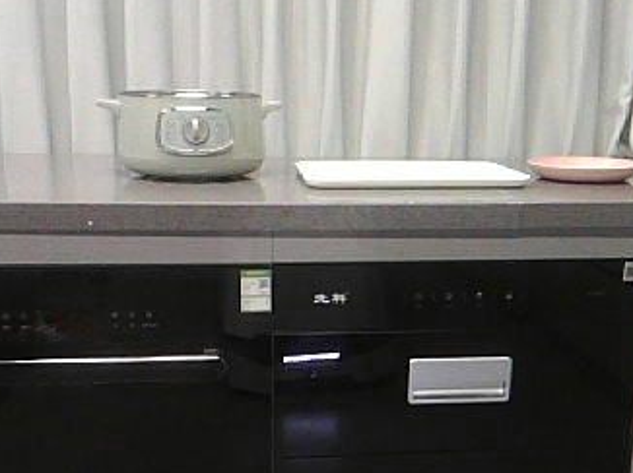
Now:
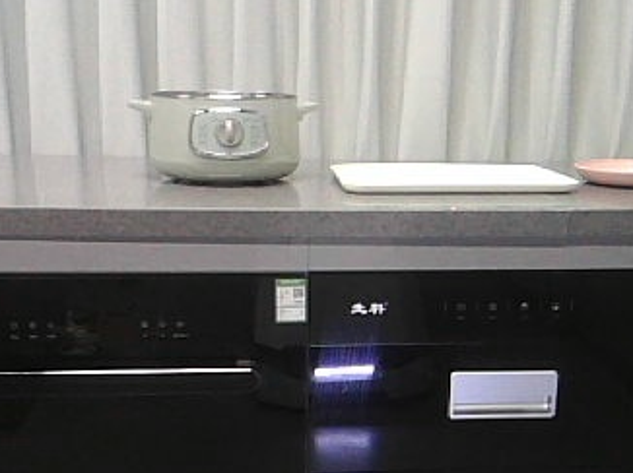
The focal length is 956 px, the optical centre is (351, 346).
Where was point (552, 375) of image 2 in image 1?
[506, 360]
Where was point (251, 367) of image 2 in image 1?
[219, 355]
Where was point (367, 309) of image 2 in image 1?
[330, 299]
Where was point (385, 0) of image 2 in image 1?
[347, 3]
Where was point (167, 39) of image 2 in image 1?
[135, 39]
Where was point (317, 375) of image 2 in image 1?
[283, 362]
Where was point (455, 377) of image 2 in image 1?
[413, 363]
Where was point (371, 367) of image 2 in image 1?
[335, 354]
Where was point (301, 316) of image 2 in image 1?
[266, 306]
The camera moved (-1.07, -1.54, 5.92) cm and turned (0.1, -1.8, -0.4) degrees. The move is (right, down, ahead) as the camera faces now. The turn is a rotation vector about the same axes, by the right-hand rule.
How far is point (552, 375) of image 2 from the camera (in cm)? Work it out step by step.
In image 1: (506, 360)
Lens distortion: small
With the camera's turn undone = (506, 360) rotated by (-0.1, 1.8, 0.4) degrees = (537, 363)
Disparity in x = 537 - 552 = -15 px
Pixels from centre = 537 - 351 = 186 px
Depth = (focal length × move right - pixels from centre × move ahead) / disparity = (956 × (-1.07) - 186 × 5.92) / (-15) = (-1022.92 - 1101.12) / (-15) = -2124.04 / (-15) = 141.6 cm
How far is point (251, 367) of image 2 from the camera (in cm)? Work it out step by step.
In image 1: (219, 355)
Lens distortion: small
With the camera's turn undone = (219, 355) rotated by (-0.1, 1.8, 0.4) degrees = (249, 356)
Disparity in y = 356 - 367 = -11 px
Pixels from centre = 356 - 346 = 10 px
Depth = (focal length × move down - pixels from centre × move ahead) / disparity = (956 × (-1.54) - 10 × 5.92) / (-11) = (-1472.24 - 59.2) / (-11) = -1531.44 / (-11) = 139.2 cm
